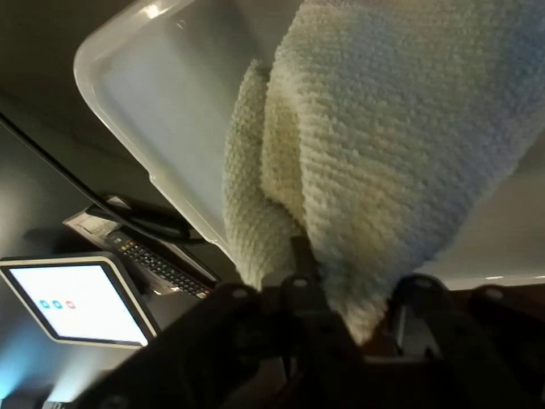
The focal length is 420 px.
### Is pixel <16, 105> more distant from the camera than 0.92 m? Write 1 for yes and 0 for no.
0

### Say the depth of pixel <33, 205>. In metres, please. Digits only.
0.590

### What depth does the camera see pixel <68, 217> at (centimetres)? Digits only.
58.7

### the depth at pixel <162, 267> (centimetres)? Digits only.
57.3

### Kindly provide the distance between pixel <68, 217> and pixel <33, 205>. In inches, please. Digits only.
2.2

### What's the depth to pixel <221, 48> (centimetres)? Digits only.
29.8

